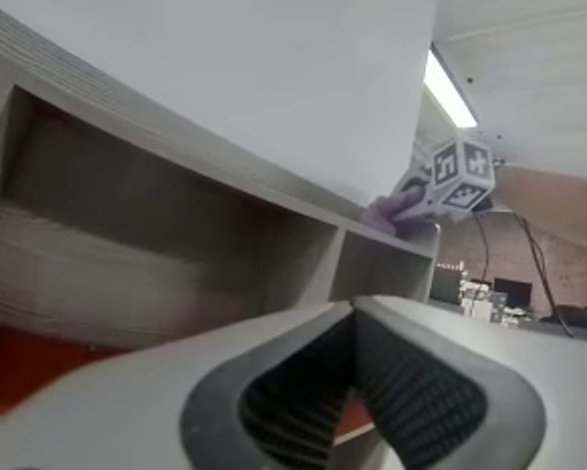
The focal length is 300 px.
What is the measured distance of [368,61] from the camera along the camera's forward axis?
0.523 meters

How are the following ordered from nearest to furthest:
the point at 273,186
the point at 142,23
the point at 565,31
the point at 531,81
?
the point at 142,23 < the point at 273,186 < the point at 565,31 < the point at 531,81

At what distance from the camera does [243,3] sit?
33.8 centimetres

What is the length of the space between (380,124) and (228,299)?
441mm

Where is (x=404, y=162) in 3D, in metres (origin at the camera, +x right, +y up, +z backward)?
(0.256, 0.162, -0.659)

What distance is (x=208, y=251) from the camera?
1.264 feet

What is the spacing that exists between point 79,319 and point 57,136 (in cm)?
18.8

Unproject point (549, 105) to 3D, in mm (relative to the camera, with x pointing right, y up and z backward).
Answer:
(2312, 1047, -2001)

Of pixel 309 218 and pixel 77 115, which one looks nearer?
pixel 77 115

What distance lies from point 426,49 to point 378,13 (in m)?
0.239

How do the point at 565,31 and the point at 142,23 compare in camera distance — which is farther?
the point at 565,31

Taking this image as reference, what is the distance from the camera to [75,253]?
11.45 inches

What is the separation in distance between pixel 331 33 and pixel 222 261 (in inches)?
16.36

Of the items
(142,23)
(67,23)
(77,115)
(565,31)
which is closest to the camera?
(77,115)

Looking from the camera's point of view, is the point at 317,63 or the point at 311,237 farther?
the point at 317,63

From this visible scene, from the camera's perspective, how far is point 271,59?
1.277 ft

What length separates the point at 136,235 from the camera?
1.072 ft

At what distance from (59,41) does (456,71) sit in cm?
270.2

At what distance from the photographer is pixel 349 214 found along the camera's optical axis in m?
0.532

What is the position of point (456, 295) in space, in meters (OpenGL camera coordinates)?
(1.299, -0.544, -2.318)

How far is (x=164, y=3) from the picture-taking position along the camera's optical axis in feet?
0.915

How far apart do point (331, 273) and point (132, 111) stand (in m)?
0.269

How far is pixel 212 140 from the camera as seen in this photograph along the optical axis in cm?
34.8
